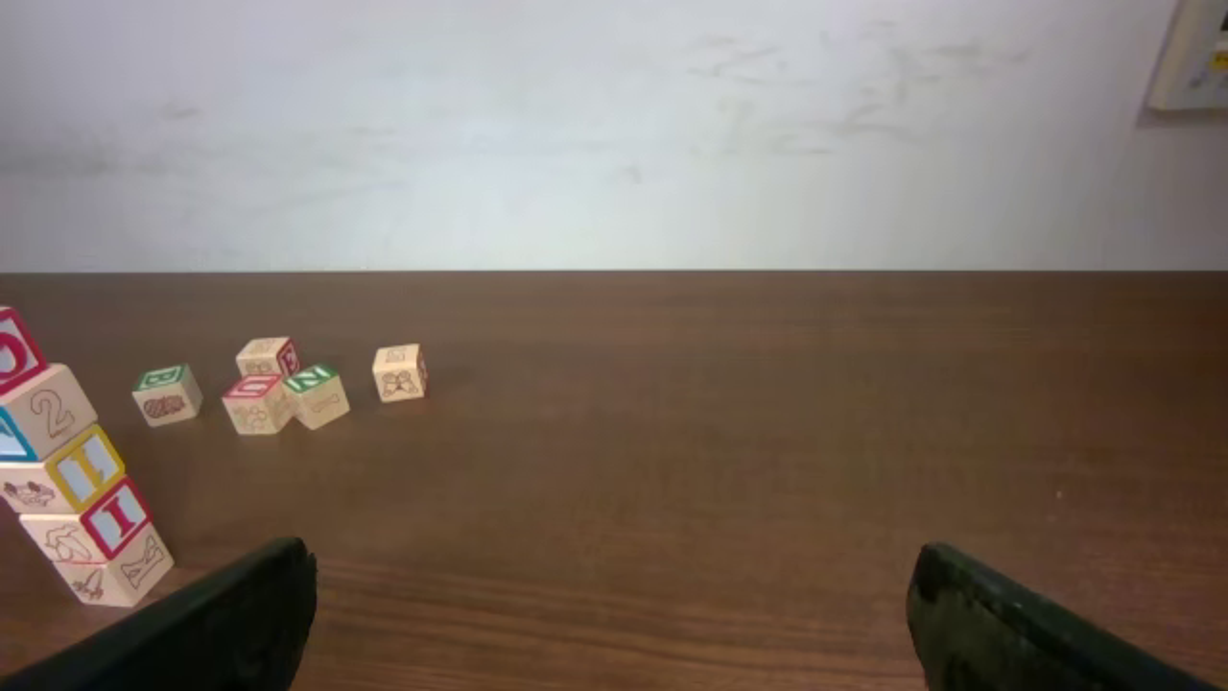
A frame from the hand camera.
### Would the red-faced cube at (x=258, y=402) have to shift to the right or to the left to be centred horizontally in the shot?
right

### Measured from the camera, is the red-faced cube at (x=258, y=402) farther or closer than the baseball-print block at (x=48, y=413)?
farther

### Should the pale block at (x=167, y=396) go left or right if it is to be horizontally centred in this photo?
right

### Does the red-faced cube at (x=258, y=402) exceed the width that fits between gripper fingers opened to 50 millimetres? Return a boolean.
False

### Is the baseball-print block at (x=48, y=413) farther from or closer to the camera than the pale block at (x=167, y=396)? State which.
closer

